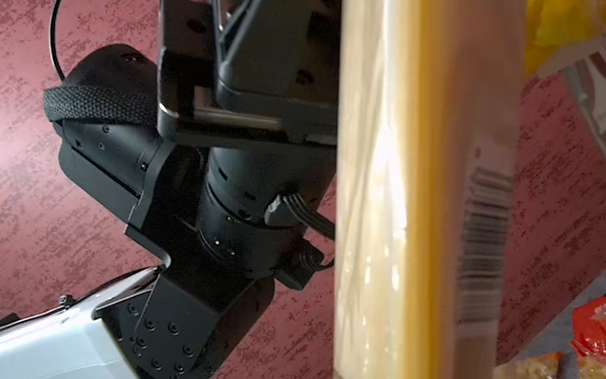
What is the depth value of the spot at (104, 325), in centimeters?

28.0 cm

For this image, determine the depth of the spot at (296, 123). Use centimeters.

16.7 cm

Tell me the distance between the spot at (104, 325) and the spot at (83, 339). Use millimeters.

21 mm

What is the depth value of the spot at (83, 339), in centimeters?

29.1 cm

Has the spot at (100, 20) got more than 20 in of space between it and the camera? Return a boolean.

true

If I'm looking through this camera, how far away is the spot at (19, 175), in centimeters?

72.7 cm

